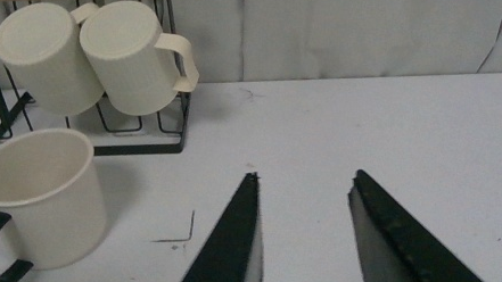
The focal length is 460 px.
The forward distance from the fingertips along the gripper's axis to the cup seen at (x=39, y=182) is 9.5 inches.
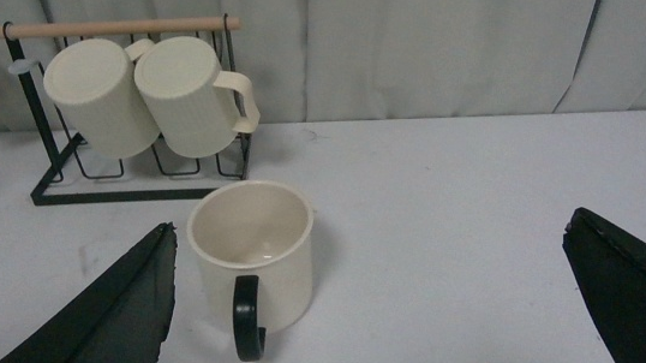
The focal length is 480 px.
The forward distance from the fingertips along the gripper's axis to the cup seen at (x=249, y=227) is 9.1 inches.
